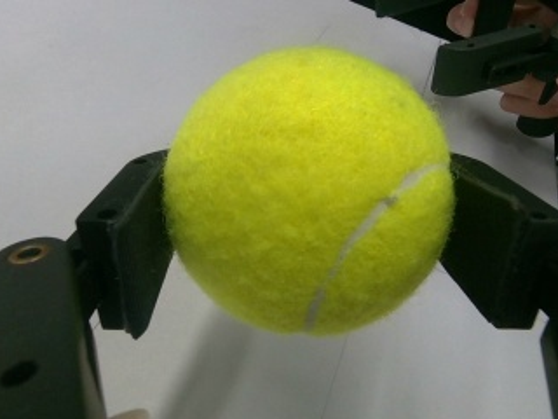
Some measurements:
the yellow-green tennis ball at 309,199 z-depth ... 5.8 centimetres
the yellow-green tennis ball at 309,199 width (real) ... 5.3 centimetres
